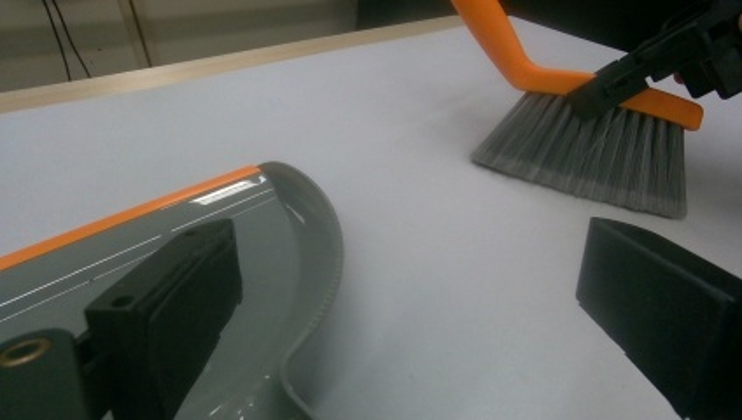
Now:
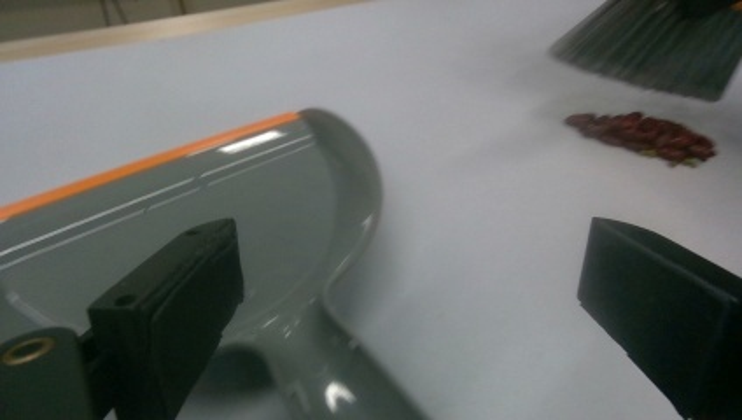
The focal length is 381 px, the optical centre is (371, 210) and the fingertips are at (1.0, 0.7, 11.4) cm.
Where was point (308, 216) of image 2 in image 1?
[271, 274]
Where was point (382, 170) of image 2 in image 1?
[341, 224]
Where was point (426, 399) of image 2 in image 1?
out of view
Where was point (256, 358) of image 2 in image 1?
out of view
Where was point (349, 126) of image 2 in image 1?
[309, 180]
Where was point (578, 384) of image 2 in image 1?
out of view
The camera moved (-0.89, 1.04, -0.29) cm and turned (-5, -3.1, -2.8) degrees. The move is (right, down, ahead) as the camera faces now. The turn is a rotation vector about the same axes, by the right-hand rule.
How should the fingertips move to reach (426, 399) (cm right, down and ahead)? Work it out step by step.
In image 1: out of view, so can't triangulate
Depth ≈ 14.2 cm
Right of the camera = (x - centre x) * depth / focal length = (426 - 371) * 14.2 / 381 = 2.0 cm
Down from the camera = (y - centre y) * depth / focal length = (399 - 210) * 14.2 / 381 = 7.0 cm
Offset = (right, down, depth) - fingertips = (2.0, 7.0, 14.2) - (1.0, 0.7, 11.4) = (1.0, 6.3, 2.8) cm
Would closing now pinch that exact spot? no
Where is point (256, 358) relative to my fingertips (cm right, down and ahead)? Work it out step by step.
In image 1: out of view, so can't triangulate
Depth ≈ 14.6 cm
Right of the camera = (x - centre x) * depth / focal length = (256 - 371) * 14.6 / 381 = -4.4 cm
Down from the camera = (y - centre y) * depth / focal length = (358 - 210) * 14.6 / 381 = 5.7 cm
Offset = (right, down, depth) - fingertips = (-4.4, 5.7, 14.6) - (1.0, 0.7, 11.4) = (-5.4, 5.0, 3.2) cm
Would closing now pinch that exact spot? no
